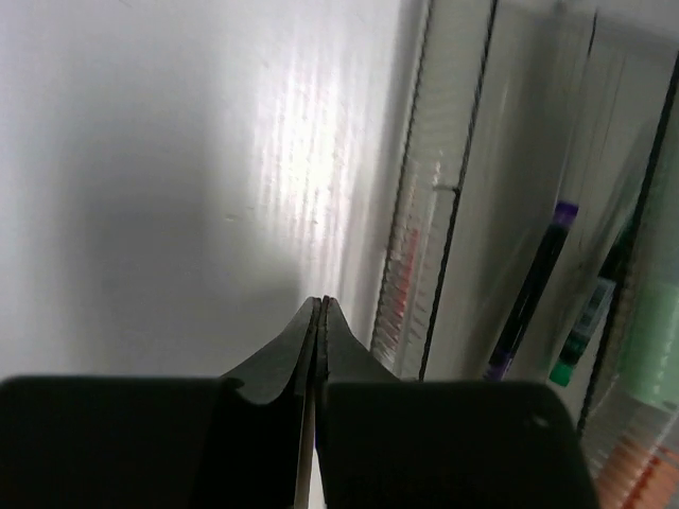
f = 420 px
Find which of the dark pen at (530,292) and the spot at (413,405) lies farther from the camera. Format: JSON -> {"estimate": "dark pen at (530,292)"}
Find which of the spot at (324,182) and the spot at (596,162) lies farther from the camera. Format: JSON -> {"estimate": "spot at (596,162)"}
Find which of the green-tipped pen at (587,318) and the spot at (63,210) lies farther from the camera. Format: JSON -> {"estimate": "green-tipped pen at (587,318)"}
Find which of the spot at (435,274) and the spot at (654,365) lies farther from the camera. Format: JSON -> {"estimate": "spot at (435,274)"}
